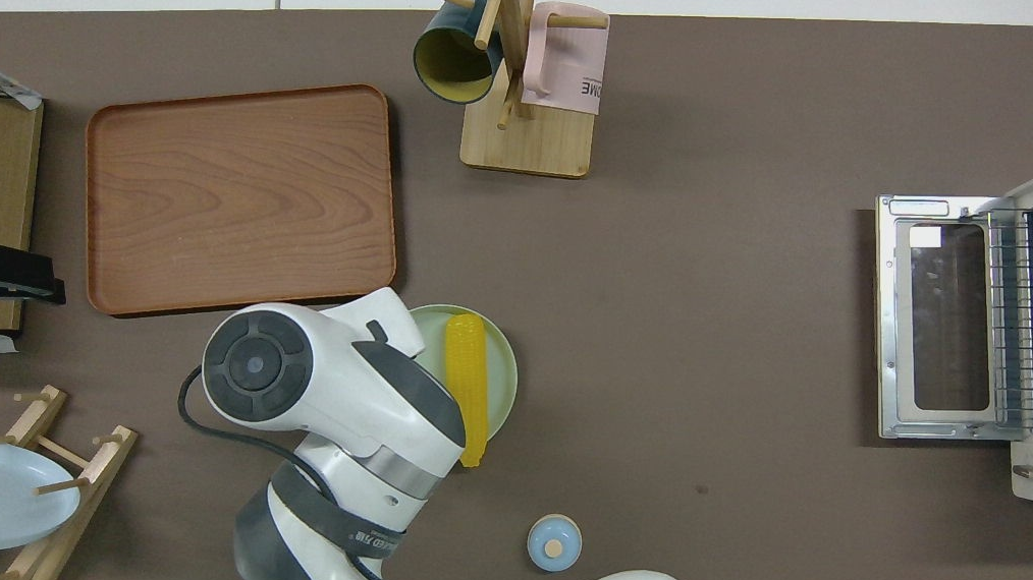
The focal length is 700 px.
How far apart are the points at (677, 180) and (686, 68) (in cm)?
14.5
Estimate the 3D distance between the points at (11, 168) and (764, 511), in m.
1.005
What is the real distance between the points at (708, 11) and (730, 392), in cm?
48.3
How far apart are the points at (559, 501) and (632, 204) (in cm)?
37.6
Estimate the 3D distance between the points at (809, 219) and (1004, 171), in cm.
25.4
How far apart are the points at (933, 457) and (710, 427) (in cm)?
27.1
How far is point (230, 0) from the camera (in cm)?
88.5
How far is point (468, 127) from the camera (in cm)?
86.9
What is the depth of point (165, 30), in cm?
88.3
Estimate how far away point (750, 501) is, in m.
0.837
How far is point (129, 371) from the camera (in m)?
0.844
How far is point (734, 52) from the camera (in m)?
0.883
